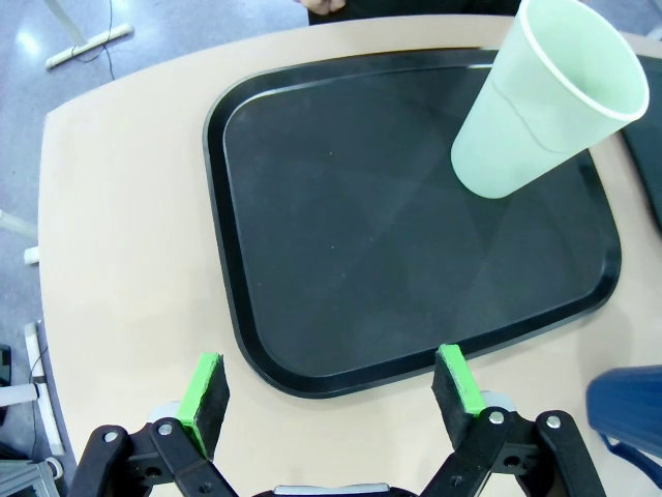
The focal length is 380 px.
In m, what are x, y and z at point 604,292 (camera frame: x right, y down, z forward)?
(0.245, 0.033, 0.270)

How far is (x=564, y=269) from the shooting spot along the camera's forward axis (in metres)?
0.282

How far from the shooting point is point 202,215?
28.5 cm

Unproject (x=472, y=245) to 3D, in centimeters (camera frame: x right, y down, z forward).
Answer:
(11.3, -0.7, 28.3)

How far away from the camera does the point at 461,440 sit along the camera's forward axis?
99mm

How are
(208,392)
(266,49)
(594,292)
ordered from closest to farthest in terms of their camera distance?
(208,392) → (594,292) → (266,49)

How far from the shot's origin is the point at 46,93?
4.225 ft

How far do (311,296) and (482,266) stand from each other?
0.446 feet

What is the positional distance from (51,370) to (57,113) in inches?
46.98

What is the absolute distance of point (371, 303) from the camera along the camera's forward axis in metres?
0.273

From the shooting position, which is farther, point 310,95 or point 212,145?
point 310,95

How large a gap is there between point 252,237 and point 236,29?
57.35 inches

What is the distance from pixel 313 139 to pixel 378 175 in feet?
0.197

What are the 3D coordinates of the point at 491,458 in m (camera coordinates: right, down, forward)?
(0.040, 0.051, 0.078)

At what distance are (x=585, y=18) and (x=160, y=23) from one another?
177.3 cm

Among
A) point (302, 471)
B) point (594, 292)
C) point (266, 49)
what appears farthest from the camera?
point (266, 49)

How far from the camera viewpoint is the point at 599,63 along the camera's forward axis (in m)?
0.163

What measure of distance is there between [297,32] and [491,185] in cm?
23.5

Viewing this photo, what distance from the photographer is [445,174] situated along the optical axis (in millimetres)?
294

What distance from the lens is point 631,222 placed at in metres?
0.298

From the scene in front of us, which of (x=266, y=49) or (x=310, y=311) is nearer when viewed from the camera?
(x=310, y=311)

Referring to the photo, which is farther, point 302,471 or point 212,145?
point 212,145

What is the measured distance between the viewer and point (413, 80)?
0.311 m
